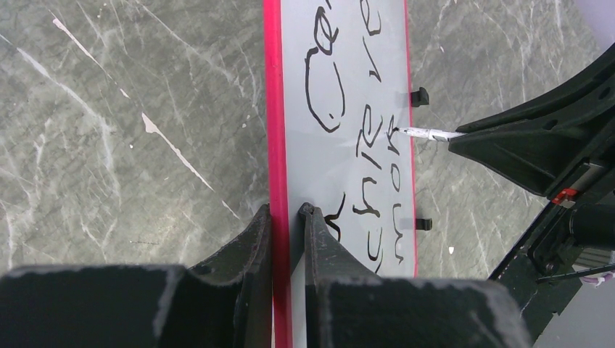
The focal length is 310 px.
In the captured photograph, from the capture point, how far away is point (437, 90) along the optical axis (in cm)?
40.6

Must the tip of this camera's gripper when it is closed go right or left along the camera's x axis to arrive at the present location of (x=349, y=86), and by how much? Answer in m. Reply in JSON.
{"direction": "right", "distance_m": 0.033}

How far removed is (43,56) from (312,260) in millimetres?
337

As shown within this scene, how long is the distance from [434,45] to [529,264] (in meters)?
0.337

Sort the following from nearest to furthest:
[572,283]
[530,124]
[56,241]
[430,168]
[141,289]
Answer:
[141,289], [530,124], [56,241], [430,168], [572,283]

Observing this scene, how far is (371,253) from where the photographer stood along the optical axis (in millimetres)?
228

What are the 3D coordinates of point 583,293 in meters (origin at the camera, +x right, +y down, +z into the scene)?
(0.423, 0.180, 0.474)

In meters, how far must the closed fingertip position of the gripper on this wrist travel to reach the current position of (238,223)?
0.194

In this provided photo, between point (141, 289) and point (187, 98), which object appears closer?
point (141, 289)

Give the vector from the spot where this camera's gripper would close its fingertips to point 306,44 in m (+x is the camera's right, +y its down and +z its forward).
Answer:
(0.006, -0.081, 0.002)

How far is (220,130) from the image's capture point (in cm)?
32.6

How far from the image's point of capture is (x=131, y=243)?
11.78 inches

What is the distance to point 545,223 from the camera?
0.455m

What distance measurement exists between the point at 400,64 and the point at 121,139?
290 millimetres

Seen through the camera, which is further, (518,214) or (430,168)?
(518,214)

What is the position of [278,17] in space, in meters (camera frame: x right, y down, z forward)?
(-0.012, -0.066, 0.131)

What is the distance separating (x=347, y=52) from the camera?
0.649ft

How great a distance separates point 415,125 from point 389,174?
14.8cm

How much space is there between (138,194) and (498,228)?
1.485 feet

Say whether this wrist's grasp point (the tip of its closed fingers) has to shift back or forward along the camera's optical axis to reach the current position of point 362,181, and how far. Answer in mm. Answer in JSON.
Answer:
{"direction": "forward", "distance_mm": 65}

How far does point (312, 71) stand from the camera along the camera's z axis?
157 mm

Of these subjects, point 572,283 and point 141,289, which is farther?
point 572,283

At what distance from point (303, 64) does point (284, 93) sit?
0.026m

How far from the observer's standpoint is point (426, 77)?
0.401 meters

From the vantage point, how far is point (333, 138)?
176 mm

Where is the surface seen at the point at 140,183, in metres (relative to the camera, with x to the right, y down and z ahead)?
(-0.162, 0.008, 0.302)

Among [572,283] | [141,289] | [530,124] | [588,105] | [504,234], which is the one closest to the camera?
[141,289]
